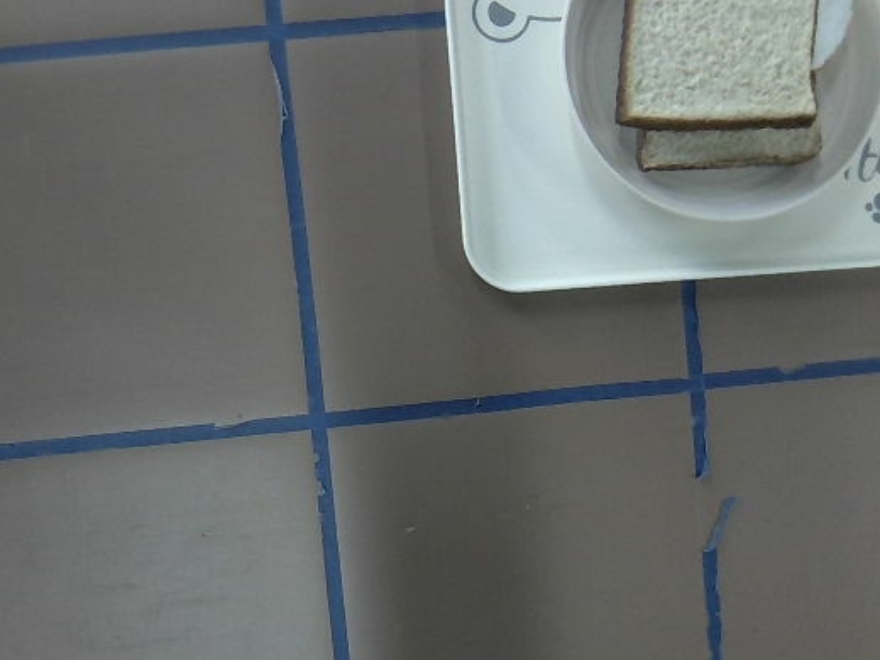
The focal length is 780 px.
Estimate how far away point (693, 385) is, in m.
0.49
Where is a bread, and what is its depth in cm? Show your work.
Location: (709, 63)
Endpoints: (620, 63), (809, 63)
Size in the image = 809 − 620 = 189 px
Physical size ≈ 10.2 cm
Distance = focal length × physical size ÷ size in the image = 780 × 10.2 ÷ 189 = 42.1 cm
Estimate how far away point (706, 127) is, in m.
0.46
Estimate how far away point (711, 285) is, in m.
0.49
